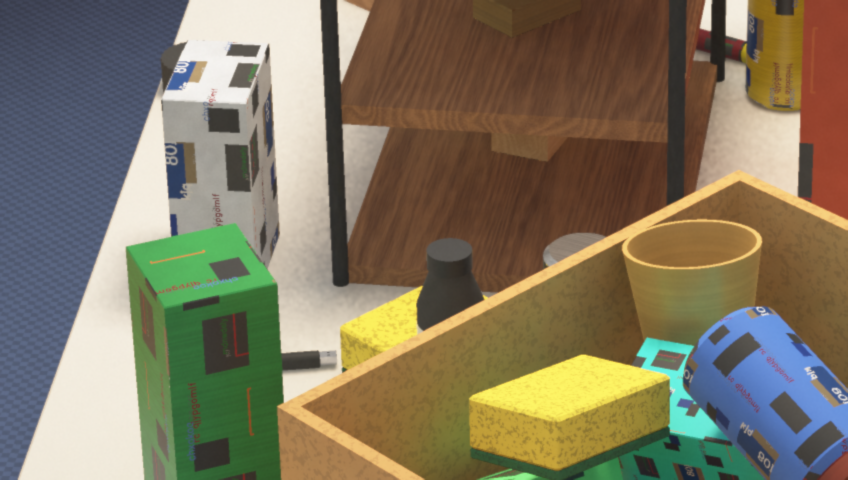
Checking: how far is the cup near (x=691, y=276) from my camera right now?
about 6.9 feet
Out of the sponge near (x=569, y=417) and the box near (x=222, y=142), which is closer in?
the sponge
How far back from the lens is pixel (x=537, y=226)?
about 8.2 feet
